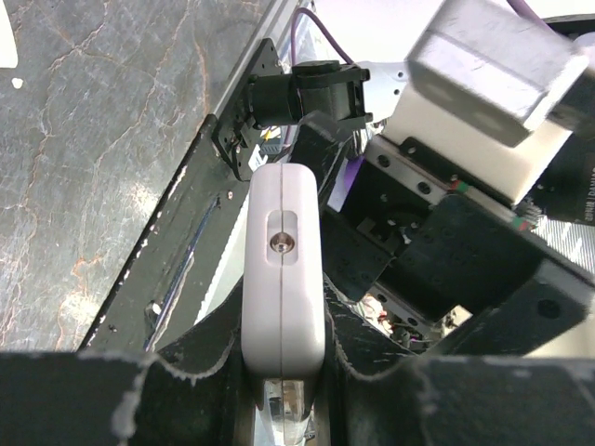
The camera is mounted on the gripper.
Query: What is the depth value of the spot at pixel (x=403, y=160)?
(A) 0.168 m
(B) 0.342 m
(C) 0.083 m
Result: A
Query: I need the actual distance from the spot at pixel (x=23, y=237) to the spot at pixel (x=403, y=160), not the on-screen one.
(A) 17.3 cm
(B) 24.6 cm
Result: B
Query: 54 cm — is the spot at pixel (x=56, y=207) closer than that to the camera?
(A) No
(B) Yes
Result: B
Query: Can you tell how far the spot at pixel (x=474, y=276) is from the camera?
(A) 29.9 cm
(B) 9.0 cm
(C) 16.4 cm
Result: C
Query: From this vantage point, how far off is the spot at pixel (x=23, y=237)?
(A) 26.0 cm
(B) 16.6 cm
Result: A
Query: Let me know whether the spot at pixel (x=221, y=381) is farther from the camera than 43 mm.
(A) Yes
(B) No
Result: A
